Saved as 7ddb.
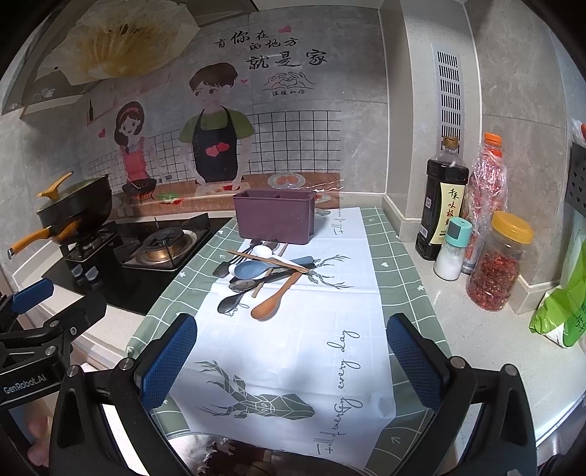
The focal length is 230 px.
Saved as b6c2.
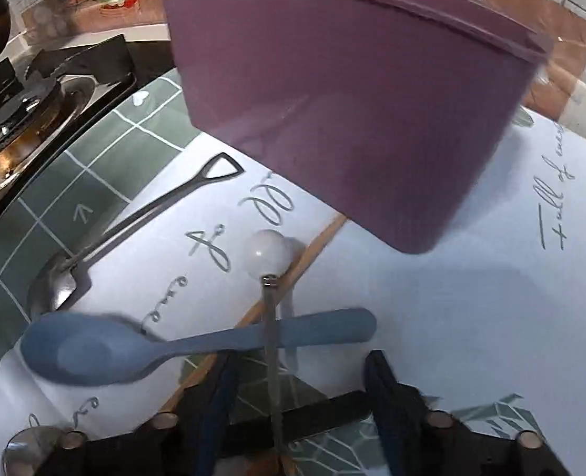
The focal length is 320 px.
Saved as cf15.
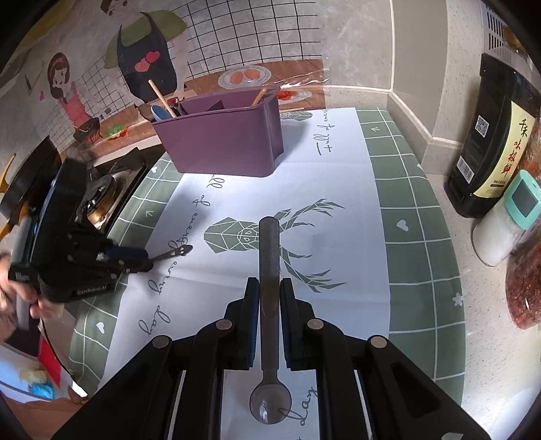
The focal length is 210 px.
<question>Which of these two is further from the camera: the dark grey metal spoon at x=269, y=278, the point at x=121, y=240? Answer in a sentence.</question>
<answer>Comparing the point at x=121, y=240 and the dark grey metal spoon at x=269, y=278, the more distant object is the point at x=121, y=240.</answer>
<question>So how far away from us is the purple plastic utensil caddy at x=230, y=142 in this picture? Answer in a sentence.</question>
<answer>Seen from the camera, the purple plastic utensil caddy at x=230, y=142 lies at a depth of 248 mm.</answer>
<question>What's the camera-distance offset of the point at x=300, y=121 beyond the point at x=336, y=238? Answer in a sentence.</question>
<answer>The range offset of the point at x=300, y=121 beyond the point at x=336, y=238 is 151 mm.</answer>
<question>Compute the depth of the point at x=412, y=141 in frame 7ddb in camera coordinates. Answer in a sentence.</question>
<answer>The point at x=412, y=141 in frame 7ddb lies at roughly 405 mm from the camera.</answer>
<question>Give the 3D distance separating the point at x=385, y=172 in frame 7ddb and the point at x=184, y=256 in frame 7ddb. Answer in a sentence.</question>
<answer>Measured in 3D, the distance from the point at x=385, y=172 in frame 7ddb to the point at x=184, y=256 in frame 7ddb is 613 mm.</answer>
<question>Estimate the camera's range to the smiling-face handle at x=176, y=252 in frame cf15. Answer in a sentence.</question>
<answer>From the lens, the smiling-face handle at x=176, y=252 in frame cf15 is about 237 mm away.</answer>
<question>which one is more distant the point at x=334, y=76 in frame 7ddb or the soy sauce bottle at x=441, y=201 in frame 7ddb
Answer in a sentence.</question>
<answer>Measured from the camera, the farther of the point at x=334, y=76 in frame 7ddb and the soy sauce bottle at x=441, y=201 in frame 7ddb is the point at x=334, y=76 in frame 7ddb.</answer>
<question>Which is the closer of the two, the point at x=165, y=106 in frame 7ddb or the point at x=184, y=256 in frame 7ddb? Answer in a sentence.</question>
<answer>Between the point at x=165, y=106 in frame 7ddb and the point at x=184, y=256 in frame 7ddb, the one more in the foreground is the point at x=184, y=256 in frame 7ddb.</answer>
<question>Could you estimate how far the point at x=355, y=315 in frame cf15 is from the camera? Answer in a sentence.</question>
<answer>The estimated depth of the point at x=355, y=315 in frame cf15 from the camera is 162 mm.</answer>
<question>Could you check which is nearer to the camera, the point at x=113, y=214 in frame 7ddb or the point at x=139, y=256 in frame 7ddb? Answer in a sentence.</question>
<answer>Of the point at x=113, y=214 in frame 7ddb and the point at x=139, y=256 in frame 7ddb, nearest the camera position is the point at x=139, y=256 in frame 7ddb.</answer>
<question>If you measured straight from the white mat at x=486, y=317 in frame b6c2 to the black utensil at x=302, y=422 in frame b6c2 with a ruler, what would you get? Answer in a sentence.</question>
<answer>Measured point to point, the white mat at x=486, y=317 in frame b6c2 and the black utensil at x=302, y=422 in frame b6c2 are 97 mm apart.</answer>
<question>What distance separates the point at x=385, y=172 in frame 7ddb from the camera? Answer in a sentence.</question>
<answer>The range from the camera to the point at x=385, y=172 in frame 7ddb is 629 mm.</answer>
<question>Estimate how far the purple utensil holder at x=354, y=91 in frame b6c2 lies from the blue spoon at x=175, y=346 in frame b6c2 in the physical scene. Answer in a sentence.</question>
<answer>Between the blue spoon at x=175, y=346 in frame b6c2 and the purple utensil holder at x=354, y=91 in frame b6c2, the distance is 124 mm.</answer>
